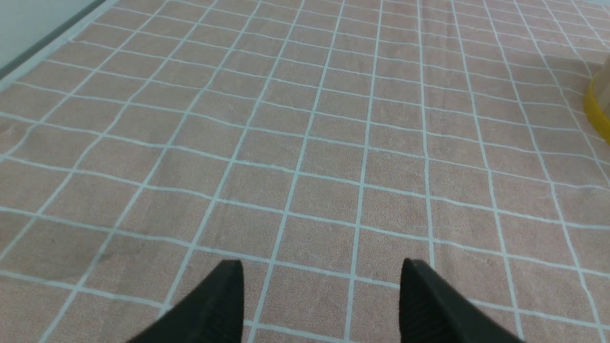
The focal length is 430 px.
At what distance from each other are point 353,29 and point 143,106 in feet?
0.820

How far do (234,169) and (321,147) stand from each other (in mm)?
68

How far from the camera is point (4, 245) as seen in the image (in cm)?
22.4

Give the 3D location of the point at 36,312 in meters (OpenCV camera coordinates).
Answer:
(-0.127, 0.063, 0.201)

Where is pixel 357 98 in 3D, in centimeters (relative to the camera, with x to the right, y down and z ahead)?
(4.2, -6.7, 37.0)

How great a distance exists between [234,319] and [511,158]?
29.4 cm

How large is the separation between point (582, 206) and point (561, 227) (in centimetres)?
3.4

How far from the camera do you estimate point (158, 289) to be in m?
0.217

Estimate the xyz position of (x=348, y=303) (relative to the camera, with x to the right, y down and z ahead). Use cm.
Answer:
(2.1, 6.6, 22.6)

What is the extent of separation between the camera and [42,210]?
244 mm

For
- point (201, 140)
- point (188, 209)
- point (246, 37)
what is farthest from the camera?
point (246, 37)

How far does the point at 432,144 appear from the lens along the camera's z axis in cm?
33.7

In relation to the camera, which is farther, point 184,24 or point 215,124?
point 184,24

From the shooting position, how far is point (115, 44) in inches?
15.06

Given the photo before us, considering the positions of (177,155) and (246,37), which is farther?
(246,37)

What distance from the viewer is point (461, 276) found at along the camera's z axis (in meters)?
0.248

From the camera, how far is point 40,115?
0.302m

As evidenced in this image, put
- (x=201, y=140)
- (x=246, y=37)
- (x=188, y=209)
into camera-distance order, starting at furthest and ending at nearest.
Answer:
(x=246, y=37) > (x=201, y=140) > (x=188, y=209)

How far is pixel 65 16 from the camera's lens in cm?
41.1

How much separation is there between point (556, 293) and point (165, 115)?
0.922ft

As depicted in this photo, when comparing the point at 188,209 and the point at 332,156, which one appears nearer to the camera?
the point at 188,209

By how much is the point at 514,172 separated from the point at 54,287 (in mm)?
306

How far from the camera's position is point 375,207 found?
27.9 centimetres
